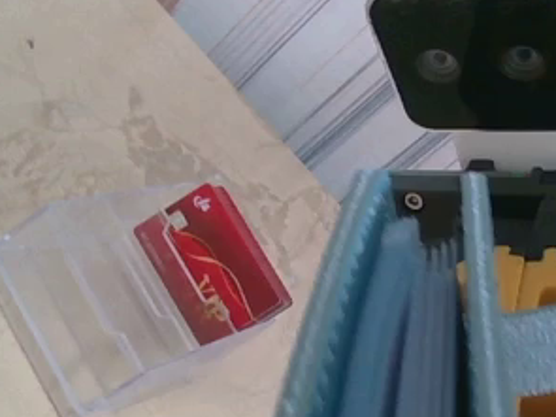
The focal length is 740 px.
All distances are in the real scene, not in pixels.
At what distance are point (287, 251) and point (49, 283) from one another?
251 millimetres

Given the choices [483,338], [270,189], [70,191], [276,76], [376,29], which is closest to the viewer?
[483,338]

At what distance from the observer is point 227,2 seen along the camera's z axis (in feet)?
2.607

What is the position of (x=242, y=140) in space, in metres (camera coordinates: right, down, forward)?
(-0.031, -0.061, 0.698)

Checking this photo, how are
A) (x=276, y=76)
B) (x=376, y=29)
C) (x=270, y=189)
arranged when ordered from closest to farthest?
(x=376, y=29) < (x=270, y=189) < (x=276, y=76)

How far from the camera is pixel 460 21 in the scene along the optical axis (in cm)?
14.6

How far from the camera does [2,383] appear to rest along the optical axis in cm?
36.5

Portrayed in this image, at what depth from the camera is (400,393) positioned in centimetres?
7.4

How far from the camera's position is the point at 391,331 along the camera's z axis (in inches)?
3.15

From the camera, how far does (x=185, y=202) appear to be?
45.3 cm

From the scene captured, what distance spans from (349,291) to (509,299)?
8.4cm

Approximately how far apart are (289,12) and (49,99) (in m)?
0.322

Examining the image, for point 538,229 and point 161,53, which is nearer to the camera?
point 538,229

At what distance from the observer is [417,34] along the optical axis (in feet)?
0.497

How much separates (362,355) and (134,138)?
0.517 meters

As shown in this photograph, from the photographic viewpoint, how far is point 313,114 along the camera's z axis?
807 millimetres

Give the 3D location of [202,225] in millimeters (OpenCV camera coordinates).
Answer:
(-43, 11, 447)

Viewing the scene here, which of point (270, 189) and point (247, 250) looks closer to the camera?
point (247, 250)

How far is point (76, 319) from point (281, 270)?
0.218 m

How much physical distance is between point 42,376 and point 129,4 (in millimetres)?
419

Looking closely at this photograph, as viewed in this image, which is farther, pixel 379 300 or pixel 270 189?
pixel 270 189

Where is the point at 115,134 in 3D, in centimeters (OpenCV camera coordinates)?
(-11.6, -5.2, 56.5)

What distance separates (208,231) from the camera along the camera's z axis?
445 mm
